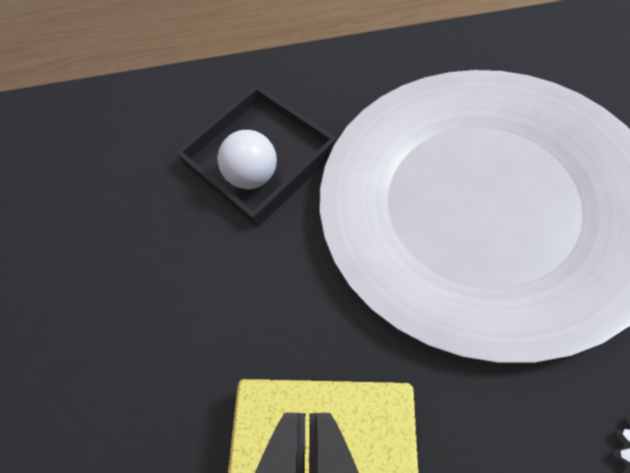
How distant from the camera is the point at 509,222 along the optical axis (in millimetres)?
289

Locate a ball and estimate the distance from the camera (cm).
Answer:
[246, 159], 29.4 cm

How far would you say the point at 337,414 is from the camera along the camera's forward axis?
0.745ft

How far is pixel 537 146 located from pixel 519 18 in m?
0.144

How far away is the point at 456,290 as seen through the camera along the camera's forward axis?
27.1 centimetres

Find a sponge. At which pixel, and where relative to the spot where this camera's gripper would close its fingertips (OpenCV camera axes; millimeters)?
[354, 409], offset (24, 31, 83)

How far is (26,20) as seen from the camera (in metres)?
2.019

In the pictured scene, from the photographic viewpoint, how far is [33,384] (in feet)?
0.936

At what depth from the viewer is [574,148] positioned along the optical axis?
30.3 cm

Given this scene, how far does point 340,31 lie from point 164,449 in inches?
68.89

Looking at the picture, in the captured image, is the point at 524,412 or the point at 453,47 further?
the point at 453,47

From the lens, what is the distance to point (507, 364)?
25.4 cm

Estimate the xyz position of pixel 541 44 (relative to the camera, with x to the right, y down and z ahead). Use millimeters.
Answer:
(192, -162, 361)

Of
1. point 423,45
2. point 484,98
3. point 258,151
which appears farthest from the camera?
point 423,45

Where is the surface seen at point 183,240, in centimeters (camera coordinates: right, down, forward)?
(-9.9, 0.3, 32.0)

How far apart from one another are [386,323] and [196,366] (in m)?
0.126

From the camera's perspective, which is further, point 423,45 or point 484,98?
point 423,45

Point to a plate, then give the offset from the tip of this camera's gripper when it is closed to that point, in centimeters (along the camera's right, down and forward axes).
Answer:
[485,215], offset (12.0, -7.5, 15.0)

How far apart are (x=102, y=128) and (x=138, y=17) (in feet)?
6.154

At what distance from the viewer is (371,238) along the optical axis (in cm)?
29.0
